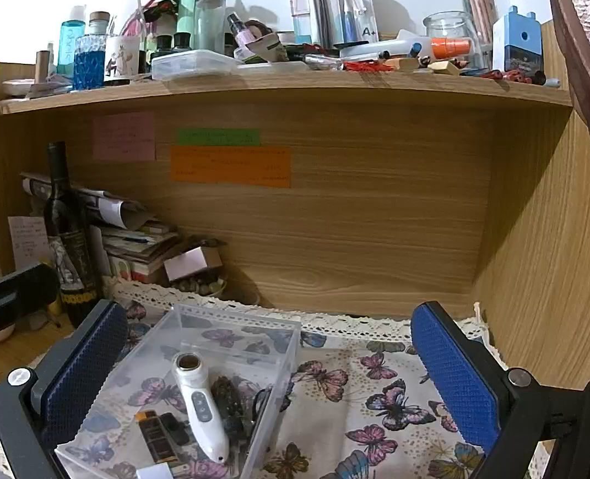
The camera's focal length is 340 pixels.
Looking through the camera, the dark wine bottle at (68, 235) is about 404 mm away.
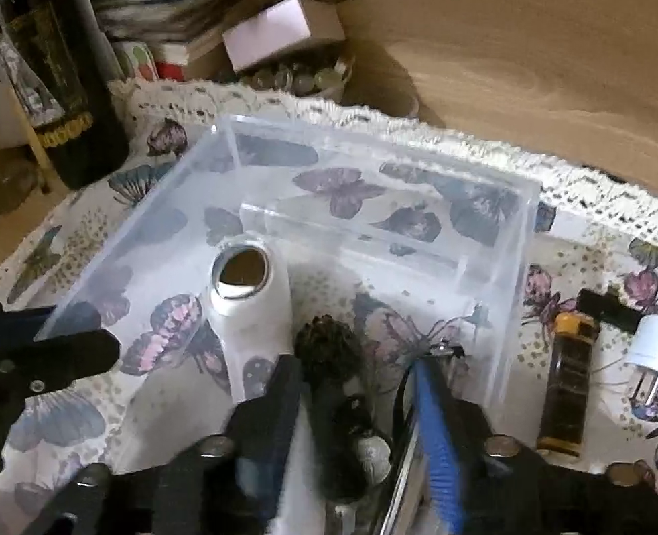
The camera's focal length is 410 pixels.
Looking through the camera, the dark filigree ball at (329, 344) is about 177 mm away.
